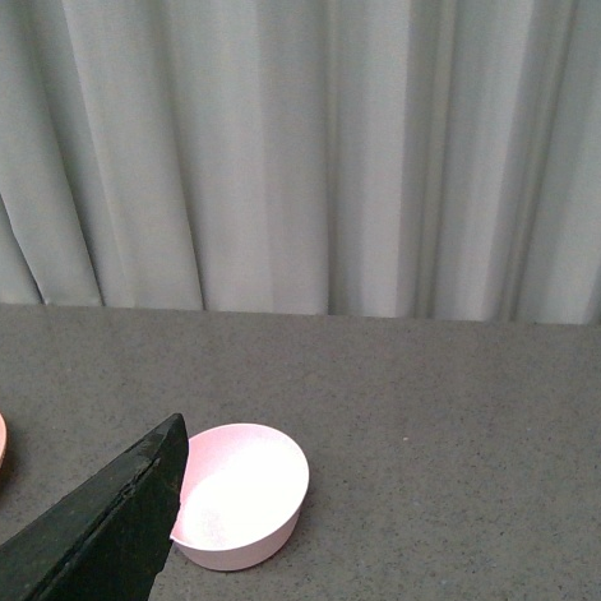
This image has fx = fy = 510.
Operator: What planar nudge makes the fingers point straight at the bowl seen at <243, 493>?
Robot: Left by 9.7 centimetres and down by 28.8 centimetres.
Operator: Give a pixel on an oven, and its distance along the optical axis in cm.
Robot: No oven in this image.
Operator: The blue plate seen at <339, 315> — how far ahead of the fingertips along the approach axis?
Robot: Not in frame.
